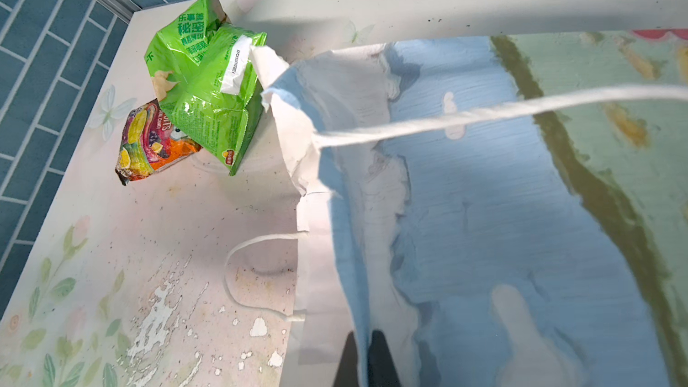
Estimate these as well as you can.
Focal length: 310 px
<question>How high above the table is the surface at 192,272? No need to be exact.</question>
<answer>0 in</answer>
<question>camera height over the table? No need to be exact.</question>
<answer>12 in</answer>
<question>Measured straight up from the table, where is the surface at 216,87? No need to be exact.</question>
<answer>3 in</answer>
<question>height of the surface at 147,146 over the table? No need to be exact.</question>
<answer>2 in</answer>
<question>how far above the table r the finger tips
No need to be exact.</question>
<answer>8 in</answer>
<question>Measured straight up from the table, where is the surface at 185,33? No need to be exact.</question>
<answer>4 in</answer>
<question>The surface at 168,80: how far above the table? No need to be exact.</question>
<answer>3 in</answer>
